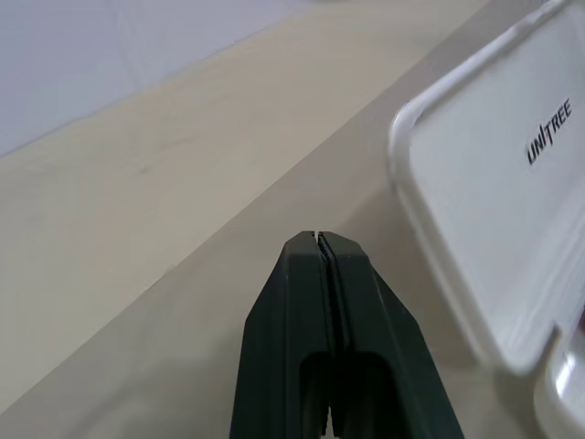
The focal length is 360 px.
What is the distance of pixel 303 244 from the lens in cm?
8.4

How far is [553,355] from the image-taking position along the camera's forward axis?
129 millimetres

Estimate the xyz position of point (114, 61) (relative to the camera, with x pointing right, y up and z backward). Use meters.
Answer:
(-0.238, 0.214, -0.480)

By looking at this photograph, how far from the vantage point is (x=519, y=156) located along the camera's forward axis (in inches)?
5.98

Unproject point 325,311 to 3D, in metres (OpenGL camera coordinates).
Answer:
(0.006, -0.017, -0.066)

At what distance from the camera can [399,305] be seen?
0.07 meters

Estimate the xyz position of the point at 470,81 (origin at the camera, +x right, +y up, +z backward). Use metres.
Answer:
(0.066, 0.052, -0.133)

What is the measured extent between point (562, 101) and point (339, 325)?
0.19 m

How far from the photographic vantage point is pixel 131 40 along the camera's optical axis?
48.6 cm

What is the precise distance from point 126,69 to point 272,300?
528 millimetres

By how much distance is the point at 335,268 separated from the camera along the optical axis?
7.3cm

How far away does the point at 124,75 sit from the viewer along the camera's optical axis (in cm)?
49.2

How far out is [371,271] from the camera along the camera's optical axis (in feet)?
0.24

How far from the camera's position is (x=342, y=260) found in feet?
0.24
